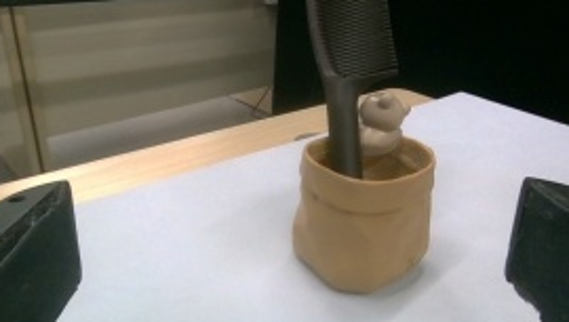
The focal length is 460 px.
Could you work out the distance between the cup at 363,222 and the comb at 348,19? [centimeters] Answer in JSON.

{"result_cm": 12.0}

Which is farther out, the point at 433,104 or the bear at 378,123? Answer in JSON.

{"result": "point at 433,104"}

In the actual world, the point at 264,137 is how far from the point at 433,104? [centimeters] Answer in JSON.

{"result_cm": 22.0}

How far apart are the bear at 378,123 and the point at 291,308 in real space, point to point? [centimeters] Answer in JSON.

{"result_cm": 11.9}

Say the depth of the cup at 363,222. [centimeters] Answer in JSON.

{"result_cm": 24.5}

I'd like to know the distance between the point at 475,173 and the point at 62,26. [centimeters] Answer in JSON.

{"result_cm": 123.5}

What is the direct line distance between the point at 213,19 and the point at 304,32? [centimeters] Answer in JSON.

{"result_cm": 39.7}

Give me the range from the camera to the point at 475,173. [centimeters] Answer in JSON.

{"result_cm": 42.2}

